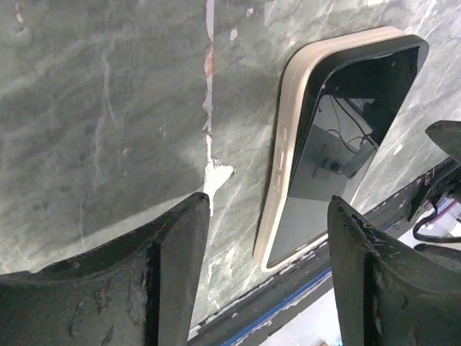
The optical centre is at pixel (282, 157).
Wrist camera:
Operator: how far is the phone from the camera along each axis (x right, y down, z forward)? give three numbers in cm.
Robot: [2.7, -3.3, 14.6]
